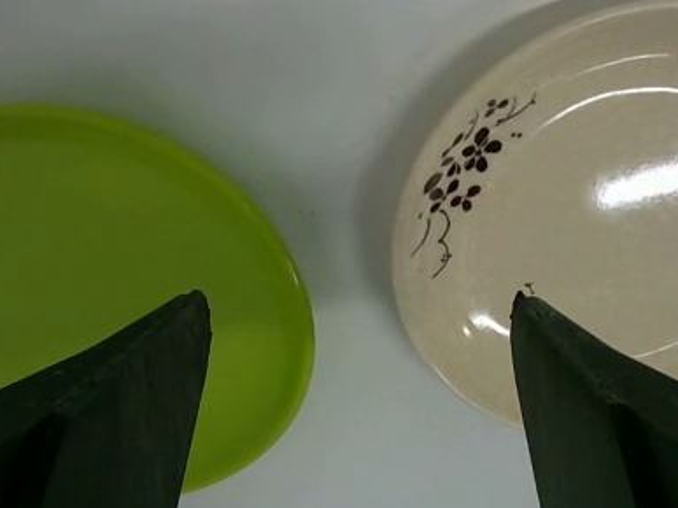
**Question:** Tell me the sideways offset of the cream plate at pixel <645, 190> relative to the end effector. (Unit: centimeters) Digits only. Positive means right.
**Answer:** 8.7

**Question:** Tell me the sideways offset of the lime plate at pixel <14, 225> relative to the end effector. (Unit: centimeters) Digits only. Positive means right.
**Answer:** -10.8

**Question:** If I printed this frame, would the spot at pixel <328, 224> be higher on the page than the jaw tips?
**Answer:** yes

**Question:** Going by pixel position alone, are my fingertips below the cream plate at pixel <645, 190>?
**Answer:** yes

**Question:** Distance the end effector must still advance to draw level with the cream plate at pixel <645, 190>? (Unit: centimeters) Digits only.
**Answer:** 6.2

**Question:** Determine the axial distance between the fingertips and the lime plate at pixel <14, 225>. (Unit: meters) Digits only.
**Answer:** 0.055

